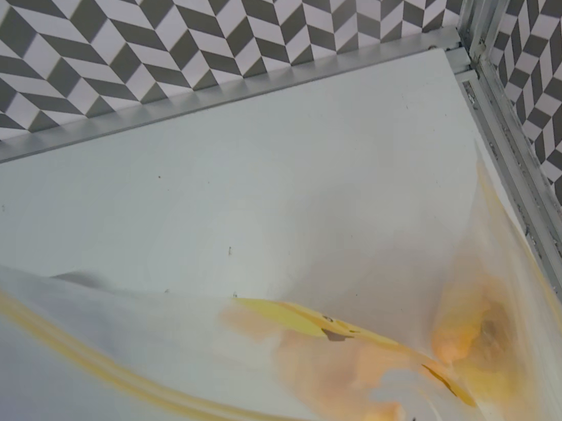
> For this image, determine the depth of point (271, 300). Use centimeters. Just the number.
30.5
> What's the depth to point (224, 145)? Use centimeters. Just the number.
37.8
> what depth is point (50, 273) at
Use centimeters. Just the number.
35.5
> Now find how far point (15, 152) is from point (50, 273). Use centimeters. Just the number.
12.5
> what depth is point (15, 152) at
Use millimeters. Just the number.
413
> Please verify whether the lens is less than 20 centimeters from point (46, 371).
no
